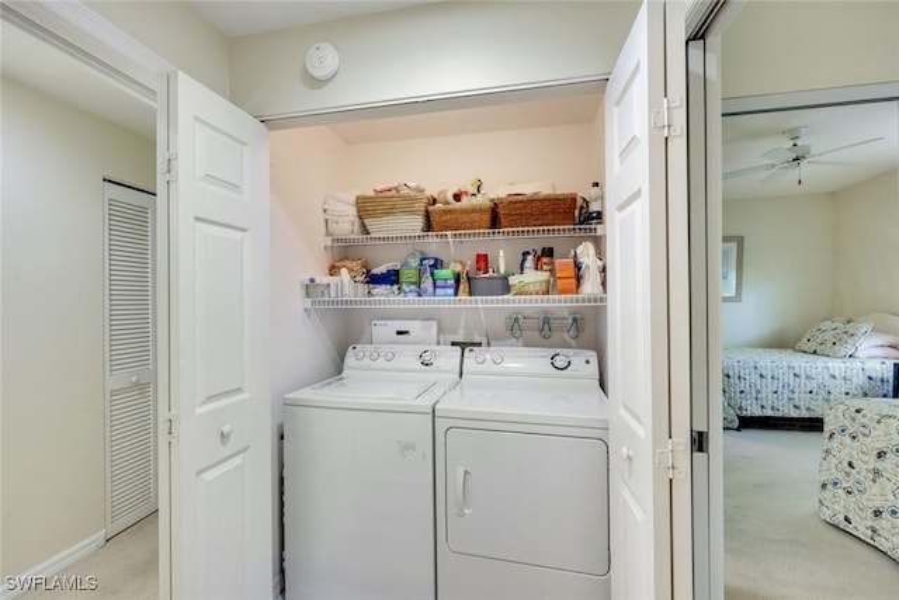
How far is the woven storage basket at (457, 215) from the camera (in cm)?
213.9
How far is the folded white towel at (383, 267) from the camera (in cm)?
231.8
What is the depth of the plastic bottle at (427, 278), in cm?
223.2
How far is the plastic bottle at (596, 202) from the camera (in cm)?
196.3
